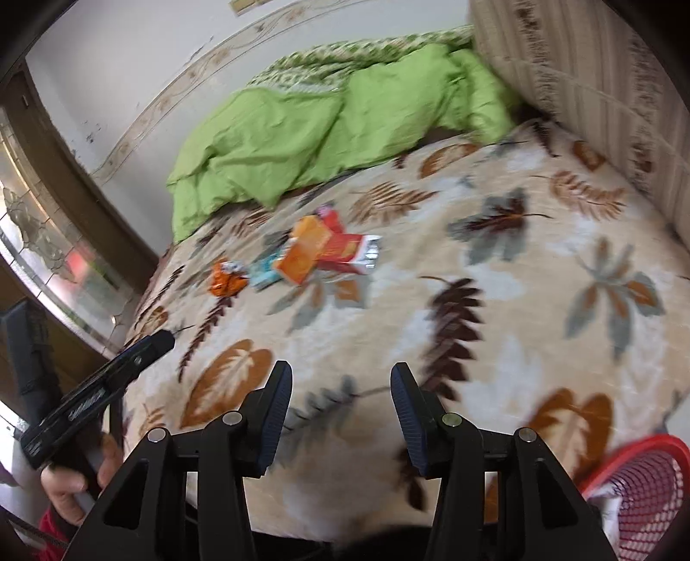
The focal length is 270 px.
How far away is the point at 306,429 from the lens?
0.771 feet

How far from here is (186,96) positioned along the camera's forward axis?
2.130 feet

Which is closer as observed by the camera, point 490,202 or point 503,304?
point 503,304

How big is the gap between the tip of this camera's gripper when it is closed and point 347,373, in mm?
136

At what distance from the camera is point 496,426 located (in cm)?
16.6

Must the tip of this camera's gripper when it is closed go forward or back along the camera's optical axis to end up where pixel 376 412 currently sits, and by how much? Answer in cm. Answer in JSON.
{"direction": "forward", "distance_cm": 9.1}

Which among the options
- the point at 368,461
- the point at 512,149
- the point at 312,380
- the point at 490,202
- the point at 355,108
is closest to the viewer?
the point at 368,461

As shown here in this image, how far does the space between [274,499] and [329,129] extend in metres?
0.708

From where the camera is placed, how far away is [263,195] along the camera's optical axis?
1.938 ft

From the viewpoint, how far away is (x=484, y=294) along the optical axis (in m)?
0.246

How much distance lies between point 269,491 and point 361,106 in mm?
741

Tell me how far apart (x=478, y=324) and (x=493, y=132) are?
0.447 metres

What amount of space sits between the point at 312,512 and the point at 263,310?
0.931 ft

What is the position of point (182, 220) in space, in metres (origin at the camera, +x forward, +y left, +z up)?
(0.739, 0.522, 0.257)

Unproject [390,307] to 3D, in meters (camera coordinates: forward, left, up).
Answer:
(0.292, -0.055, -0.010)

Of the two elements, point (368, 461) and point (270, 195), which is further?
point (270, 195)

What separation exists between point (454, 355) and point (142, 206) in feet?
4.572

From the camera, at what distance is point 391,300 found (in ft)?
0.981

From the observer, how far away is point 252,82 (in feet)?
1.957

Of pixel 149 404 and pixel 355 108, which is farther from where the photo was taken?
pixel 355 108

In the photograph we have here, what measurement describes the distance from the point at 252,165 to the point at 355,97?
311 millimetres

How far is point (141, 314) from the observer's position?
0.615 m

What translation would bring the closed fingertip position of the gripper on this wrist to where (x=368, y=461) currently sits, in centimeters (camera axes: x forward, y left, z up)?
(6.6, -2.3, -10.3)

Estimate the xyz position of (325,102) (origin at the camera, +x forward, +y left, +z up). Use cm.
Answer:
(51.8, 3.7, 47.7)

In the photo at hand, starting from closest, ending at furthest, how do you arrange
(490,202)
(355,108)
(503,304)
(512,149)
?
(503,304)
(490,202)
(512,149)
(355,108)

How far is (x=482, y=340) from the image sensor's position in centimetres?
21.6

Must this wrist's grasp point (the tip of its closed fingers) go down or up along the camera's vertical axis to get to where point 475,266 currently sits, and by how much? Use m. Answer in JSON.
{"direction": "up", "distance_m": 0.073}
